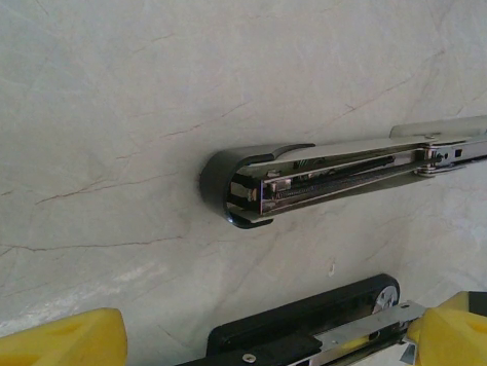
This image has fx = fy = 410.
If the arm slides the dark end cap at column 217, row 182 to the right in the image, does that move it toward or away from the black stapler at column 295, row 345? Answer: Toward
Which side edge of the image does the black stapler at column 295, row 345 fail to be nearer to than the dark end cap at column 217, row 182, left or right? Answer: Left
